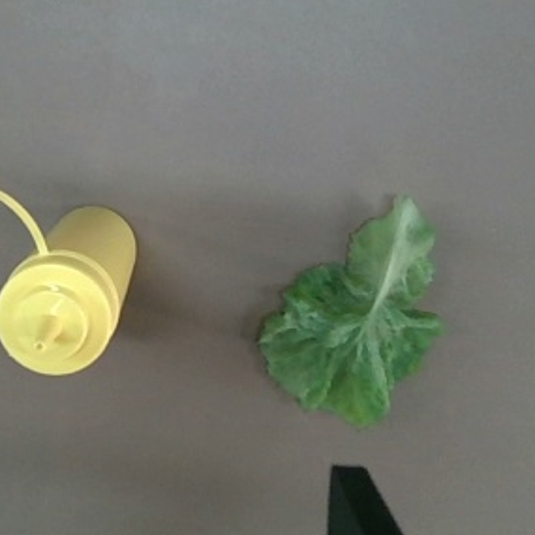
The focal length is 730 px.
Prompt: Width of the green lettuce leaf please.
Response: ~139 millimeters

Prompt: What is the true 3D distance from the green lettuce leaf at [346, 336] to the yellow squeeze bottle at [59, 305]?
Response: ~241 millimeters

